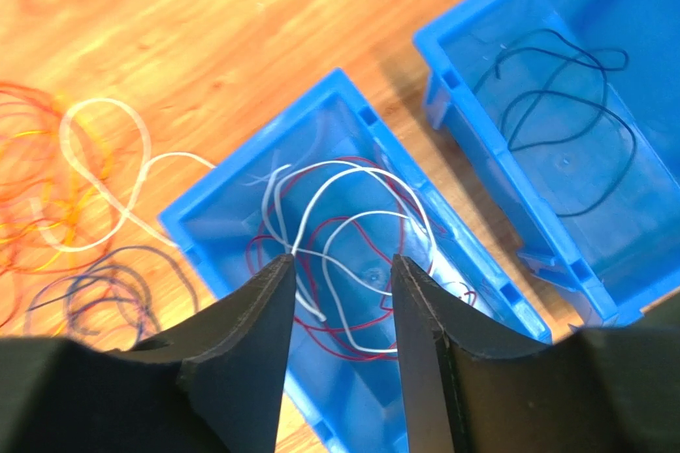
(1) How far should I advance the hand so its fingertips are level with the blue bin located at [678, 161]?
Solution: The blue bin located at [678, 161] is 15.6 centimetres ahead.
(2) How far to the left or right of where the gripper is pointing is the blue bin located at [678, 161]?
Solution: Looks like 25.8 centimetres to the right.
